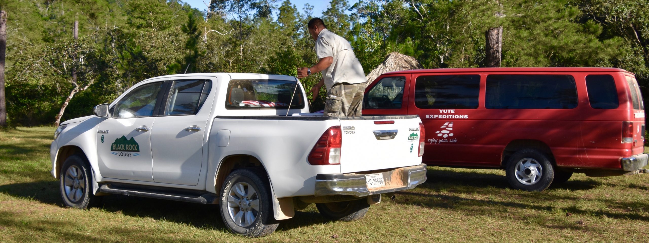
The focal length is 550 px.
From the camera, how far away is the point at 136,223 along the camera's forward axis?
19.8 feet

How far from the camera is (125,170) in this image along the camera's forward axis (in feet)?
21.1

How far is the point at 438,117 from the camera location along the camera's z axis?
8734mm

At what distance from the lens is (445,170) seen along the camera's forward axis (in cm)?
1119

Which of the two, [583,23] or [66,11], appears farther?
[66,11]

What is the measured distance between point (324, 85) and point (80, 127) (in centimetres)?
1019

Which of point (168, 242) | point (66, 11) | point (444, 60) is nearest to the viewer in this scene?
point (168, 242)

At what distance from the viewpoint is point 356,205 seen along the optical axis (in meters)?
6.06

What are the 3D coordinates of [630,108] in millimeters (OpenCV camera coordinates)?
(4144, -182, 7508)

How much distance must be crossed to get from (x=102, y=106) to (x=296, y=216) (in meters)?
2.63

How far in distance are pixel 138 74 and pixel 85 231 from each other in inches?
988

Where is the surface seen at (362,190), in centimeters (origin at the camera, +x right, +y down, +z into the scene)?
(34, 62, 496)

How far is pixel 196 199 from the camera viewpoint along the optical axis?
18.3 feet

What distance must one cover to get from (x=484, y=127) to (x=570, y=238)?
3243mm

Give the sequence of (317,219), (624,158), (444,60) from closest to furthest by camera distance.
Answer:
1. (317,219)
2. (624,158)
3. (444,60)

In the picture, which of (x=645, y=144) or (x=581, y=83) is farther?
(x=645, y=144)

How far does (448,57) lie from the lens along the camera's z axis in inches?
816

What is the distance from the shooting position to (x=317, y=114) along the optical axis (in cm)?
677

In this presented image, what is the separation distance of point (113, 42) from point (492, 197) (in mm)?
27857

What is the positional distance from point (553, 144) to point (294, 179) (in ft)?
15.5

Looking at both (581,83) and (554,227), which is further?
(581,83)

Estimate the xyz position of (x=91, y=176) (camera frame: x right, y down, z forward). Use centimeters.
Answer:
(-284, 68, 677)

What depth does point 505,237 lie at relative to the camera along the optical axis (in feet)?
17.8
